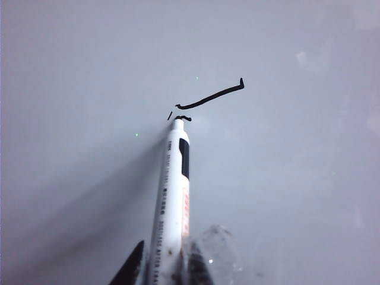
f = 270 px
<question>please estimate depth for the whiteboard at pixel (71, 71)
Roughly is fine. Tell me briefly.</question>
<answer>It's about 199 mm away.</answer>
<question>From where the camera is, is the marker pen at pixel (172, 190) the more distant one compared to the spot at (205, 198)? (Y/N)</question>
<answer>N</answer>
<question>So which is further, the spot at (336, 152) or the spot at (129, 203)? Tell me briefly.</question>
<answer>The spot at (129, 203) sits farther back.</answer>
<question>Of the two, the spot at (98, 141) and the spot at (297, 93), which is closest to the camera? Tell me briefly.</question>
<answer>The spot at (297, 93) is nearer the lens.</answer>
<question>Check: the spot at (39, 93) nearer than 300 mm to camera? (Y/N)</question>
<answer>Y</answer>
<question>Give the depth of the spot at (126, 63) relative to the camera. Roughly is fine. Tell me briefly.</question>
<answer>Depth: 186 mm.</answer>
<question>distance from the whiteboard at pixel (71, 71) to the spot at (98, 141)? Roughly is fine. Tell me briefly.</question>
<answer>55 mm or so.</answer>
